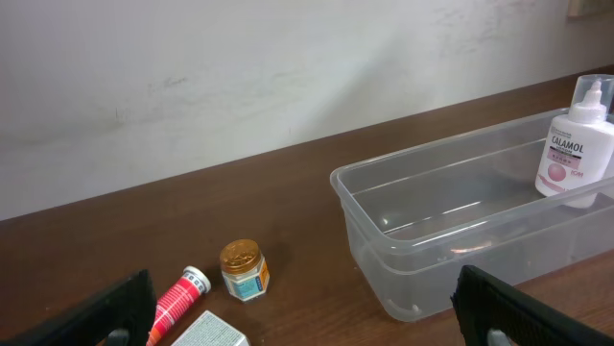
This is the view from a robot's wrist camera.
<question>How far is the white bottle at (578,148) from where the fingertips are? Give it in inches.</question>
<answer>It measures 14.9 inches.</answer>
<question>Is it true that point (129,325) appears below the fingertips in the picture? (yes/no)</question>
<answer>Yes.</answer>
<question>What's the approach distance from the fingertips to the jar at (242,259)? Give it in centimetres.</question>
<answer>15.9 centimetres more.</answer>
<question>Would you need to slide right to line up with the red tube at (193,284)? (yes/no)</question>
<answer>No.</answer>
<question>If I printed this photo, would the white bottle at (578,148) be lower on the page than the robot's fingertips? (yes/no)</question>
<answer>No.</answer>
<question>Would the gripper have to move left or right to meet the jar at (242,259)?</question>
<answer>It's left for the jar at (242,259).</answer>
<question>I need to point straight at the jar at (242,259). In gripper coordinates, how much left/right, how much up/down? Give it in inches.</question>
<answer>In the gripper's frame, pointing the fingers straight at the jar at (242,259) calls for a shift of 2.5 inches to the left and 5.1 inches down.</answer>
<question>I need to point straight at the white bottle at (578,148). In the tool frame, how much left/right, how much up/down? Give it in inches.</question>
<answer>Move 11.4 inches to the right and 1.9 inches down.</answer>
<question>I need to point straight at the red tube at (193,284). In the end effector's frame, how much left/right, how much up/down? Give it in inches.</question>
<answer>The alignment correction needed for the red tube at (193,284) in the tool frame is 4.5 inches to the left and 6.4 inches down.</answer>
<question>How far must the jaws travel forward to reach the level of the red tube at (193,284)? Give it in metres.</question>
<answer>Close to 0.157 metres.</answer>
